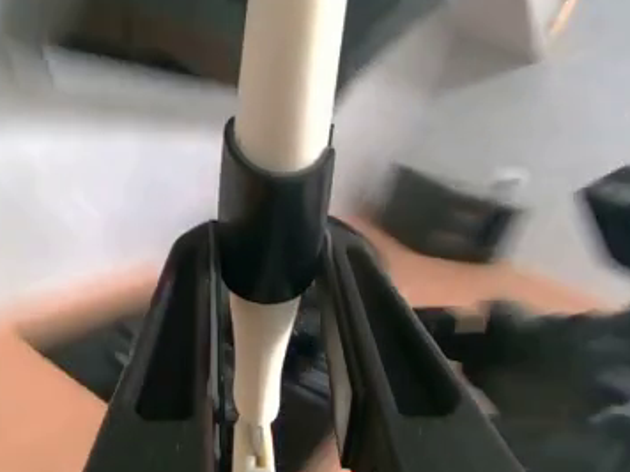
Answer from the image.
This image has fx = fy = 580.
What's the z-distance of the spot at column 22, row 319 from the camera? 0.695 m
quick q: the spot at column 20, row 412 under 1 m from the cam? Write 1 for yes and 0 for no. 1
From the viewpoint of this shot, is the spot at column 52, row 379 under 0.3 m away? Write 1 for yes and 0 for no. 0
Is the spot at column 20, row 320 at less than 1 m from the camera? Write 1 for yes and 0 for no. 1
